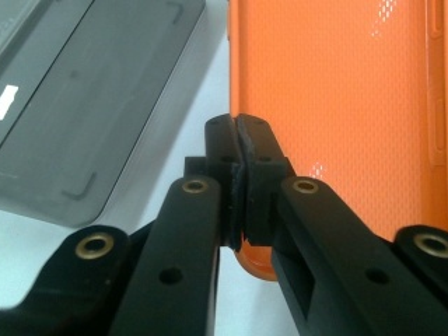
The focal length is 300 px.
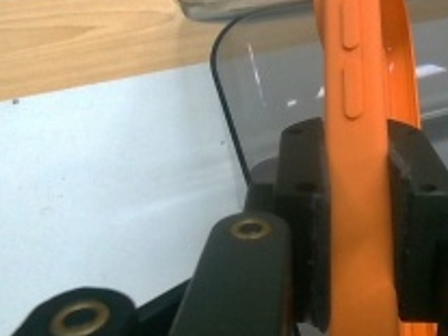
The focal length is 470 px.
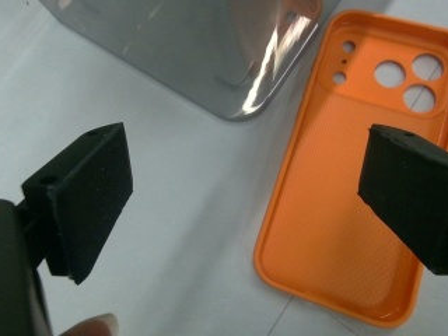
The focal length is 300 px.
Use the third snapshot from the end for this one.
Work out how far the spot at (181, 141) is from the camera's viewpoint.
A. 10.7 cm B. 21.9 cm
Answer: B.
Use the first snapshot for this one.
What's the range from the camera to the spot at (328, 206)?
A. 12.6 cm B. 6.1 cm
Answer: B.
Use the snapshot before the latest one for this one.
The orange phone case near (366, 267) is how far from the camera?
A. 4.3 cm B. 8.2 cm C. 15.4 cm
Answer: B.
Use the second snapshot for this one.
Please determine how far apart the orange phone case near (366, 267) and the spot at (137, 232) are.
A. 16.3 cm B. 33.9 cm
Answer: A.
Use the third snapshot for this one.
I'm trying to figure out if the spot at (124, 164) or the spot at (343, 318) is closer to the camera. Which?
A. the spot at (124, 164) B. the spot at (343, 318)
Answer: A.
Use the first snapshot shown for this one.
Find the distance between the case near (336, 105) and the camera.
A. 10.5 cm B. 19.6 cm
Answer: A.
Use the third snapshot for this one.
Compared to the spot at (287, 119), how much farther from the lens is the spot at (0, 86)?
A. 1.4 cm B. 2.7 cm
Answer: B.
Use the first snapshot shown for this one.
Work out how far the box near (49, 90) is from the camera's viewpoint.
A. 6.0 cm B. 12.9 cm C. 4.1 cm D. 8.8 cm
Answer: B.
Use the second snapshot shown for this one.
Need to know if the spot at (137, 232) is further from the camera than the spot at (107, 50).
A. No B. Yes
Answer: A.
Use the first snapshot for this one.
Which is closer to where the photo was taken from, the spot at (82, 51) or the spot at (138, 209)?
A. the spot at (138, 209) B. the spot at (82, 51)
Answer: B.
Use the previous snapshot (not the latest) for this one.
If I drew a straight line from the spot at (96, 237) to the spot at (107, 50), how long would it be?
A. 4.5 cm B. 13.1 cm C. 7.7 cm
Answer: B.
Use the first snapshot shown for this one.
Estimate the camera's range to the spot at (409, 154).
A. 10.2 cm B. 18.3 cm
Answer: A.
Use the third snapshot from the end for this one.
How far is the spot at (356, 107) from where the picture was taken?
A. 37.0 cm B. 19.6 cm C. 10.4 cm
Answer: C.
